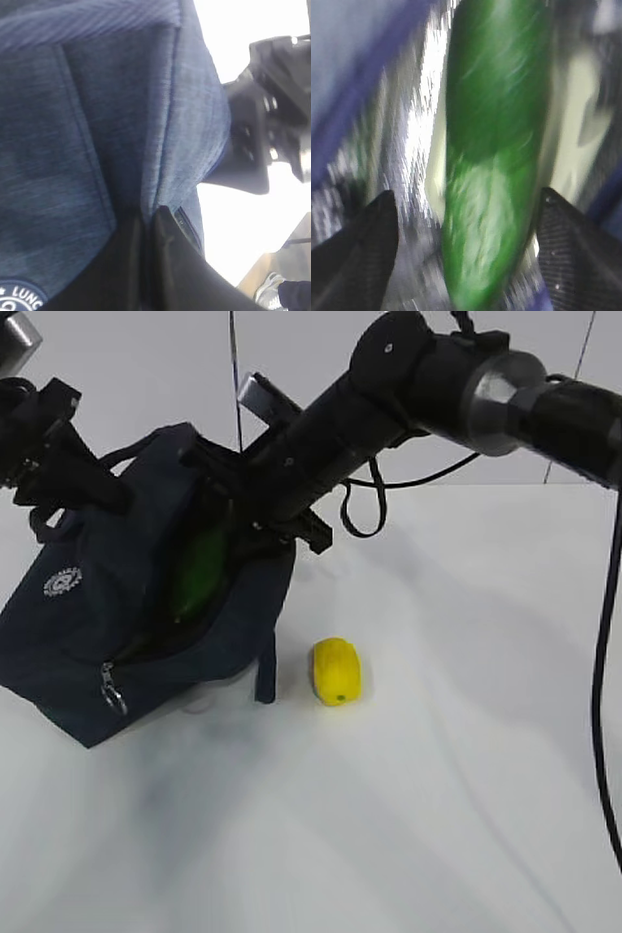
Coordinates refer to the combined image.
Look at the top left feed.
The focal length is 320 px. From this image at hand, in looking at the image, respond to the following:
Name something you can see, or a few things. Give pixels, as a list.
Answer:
- fabric [32,130]

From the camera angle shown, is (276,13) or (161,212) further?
(276,13)

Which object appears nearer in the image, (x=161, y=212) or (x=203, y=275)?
(x=203, y=275)

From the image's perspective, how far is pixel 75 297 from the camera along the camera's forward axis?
65mm

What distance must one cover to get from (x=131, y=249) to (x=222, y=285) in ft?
0.08

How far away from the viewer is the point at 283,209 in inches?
21.50

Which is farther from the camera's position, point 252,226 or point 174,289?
point 252,226

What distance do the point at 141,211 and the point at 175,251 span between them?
0.086ft

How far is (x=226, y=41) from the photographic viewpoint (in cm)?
46.0

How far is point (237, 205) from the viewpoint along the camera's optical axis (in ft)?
1.49

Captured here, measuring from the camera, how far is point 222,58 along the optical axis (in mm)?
449

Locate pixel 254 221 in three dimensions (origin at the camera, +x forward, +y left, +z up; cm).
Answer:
(48.3, -14.6, -9.7)

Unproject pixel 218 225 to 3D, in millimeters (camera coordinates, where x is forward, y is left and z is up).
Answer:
(423, -82, -91)

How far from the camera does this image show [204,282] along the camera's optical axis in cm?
7.2

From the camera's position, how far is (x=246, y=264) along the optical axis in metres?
0.46

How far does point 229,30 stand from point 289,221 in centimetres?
32.8

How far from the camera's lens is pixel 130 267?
0.08m
